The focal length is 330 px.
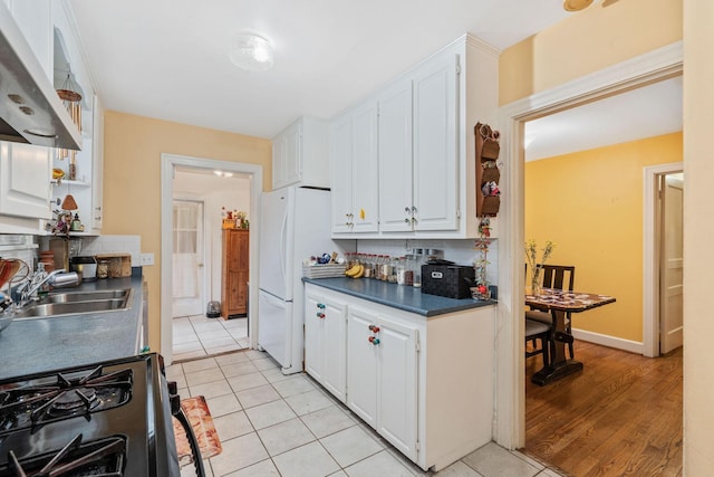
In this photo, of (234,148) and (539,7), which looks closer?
(539,7)

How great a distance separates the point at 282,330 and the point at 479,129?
2.29 meters

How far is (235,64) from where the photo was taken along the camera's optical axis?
6.42 feet

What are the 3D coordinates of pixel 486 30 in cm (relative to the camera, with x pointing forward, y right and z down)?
(179, 71, -114)

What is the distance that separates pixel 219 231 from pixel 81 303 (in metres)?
3.47

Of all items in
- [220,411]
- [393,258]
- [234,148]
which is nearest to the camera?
[220,411]

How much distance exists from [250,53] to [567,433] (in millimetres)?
3034

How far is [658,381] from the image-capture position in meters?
2.84

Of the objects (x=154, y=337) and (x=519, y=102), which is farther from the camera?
(x=154, y=337)

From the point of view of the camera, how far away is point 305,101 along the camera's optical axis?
2.71 meters

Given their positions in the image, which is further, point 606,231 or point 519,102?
point 606,231

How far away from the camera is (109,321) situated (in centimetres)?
143

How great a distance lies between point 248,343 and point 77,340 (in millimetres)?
2637

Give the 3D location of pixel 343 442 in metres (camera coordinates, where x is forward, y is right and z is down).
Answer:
(1.97, -0.08, 1.23)

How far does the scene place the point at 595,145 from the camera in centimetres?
380

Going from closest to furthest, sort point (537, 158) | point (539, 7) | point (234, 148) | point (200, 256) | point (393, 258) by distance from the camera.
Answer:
1. point (539, 7)
2. point (393, 258)
3. point (234, 148)
4. point (537, 158)
5. point (200, 256)

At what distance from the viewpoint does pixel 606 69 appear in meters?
1.53

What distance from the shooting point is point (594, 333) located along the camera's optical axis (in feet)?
12.8

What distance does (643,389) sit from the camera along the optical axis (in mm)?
2697

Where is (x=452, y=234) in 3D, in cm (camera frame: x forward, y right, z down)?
(193, 56, -3)

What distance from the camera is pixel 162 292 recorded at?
3.07 meters

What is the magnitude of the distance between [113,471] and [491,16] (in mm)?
2193

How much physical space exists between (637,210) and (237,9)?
4.19 m
